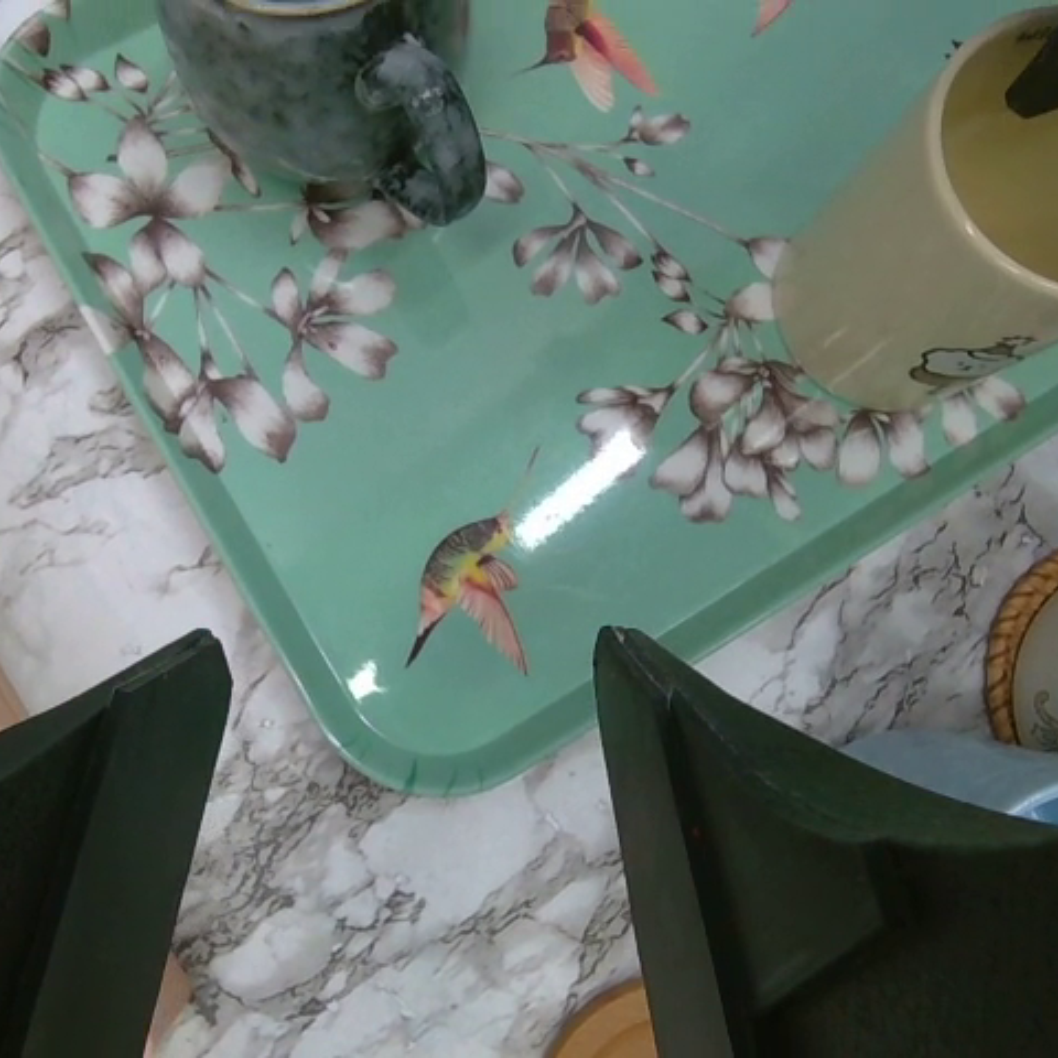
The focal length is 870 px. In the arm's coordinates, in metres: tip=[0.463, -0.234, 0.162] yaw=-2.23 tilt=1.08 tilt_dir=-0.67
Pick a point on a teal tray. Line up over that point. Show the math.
Teal tray: pixel (386, 375)
Spot straight below the gripper: (414, 682)
Offset right in the image ≈ -0.011 m
Offset up in the image ≈ 0.104 m
Image right, in the arm's axes = (cos(yaw), sin(yaw)) = (cos(-2.23), sin(-2.23)) = (-0.612, -0.790)
Image up, in the arm's axes = (-sin(yaw), cos(yaw)) = (0.790, -0.612)
Move = offset right × image right + offset up × image up = -0.011 × (-0.612, -0.790) + 0.104 × (0.790, -0.612) = (0.089, -0.055) m
Goal = tip + move = (0.463, -0.234) + (0.089, -0.055) = (0.552, -0.289) m
Distance to move = √(0.089² + (-0.055)²) = 0.105 m
Lined up before the move (within 0.02 m)? 0.105 ≥ 0.02, so no
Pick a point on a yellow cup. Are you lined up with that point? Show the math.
Yellow cup: pixel (975, 296)
Spot straight below the gripper: (414, 682)
Offset right in the image ≈ 0.145 m
Offset up in the image ≈ 0.094 m
Image right, in the arm's axes = (cos(yaw), sin(yaw)) = (cos(-2.23), sin(-2.23)) = (-0.612, -0.790)
Image up, in the arm's axes = (-sin(yaw), cos(yaw)) = (0.790, -0.612)
Move = offset right × image right + offset up × image up = 0.145 × (-0.612, -0.790) + 0.094 × (0.790, -0.612) = (-0.014, -0.172) m
Goal = tip + move = (0.463, -0.234) + (-0.014, -0.172) = (0.449, -0.406) m
Distance to move = √((-0.014)² + (-0.172)²) = 0.173 m
Lined up (within 0.02 m)? 0.173 ≥ 0.02, so no
